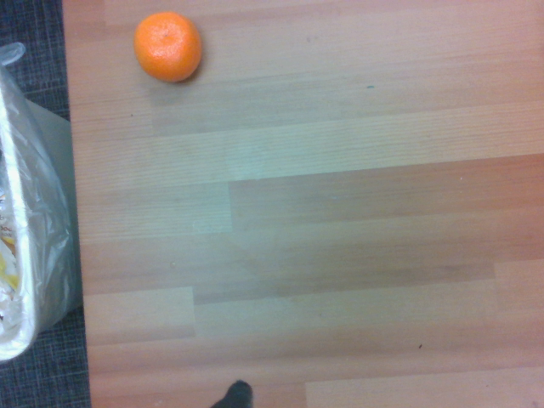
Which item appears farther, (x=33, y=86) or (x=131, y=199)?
(x=33, y=86)

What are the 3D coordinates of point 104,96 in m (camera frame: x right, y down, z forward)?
(-0.145, -0.087, 0.444)

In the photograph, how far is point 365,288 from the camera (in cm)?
42.9

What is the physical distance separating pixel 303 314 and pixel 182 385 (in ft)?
0.385

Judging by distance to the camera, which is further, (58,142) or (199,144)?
(58,142)

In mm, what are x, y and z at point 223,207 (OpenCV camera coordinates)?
(-43, 8, 436)

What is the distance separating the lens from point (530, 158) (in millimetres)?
426

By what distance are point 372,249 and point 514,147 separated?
14.3 centimetres

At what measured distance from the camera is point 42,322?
1.703 feet

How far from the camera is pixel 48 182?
557 millimetres

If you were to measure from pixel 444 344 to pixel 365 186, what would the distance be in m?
0.144

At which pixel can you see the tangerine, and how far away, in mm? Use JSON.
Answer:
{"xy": [167, 46], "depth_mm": 403}

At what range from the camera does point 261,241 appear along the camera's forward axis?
17.09 inches

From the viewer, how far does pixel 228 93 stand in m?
0.439

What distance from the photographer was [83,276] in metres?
0.438

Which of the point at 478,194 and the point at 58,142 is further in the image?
the point at 58,142

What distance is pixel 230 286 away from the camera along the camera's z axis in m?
0.434

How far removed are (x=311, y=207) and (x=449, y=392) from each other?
187 millimetres
